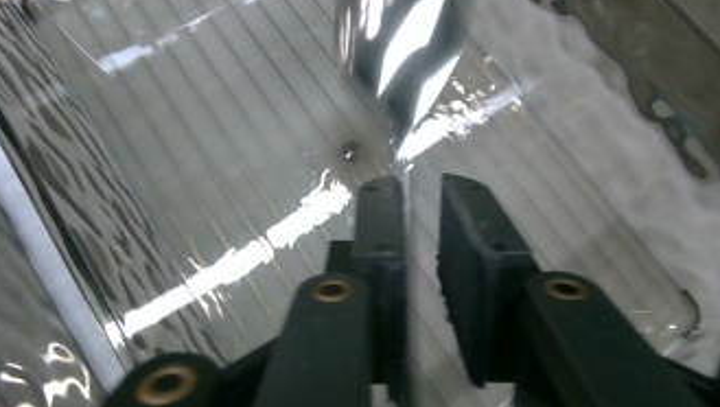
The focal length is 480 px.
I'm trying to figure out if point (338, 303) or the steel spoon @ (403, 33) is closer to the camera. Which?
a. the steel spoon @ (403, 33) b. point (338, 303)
b
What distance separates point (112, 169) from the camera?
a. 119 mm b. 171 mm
b
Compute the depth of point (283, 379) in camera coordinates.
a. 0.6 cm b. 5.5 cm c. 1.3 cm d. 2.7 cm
b
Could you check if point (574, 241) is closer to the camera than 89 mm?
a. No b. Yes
a
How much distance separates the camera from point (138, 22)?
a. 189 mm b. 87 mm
a
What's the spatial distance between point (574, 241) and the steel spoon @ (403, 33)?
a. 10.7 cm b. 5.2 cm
a
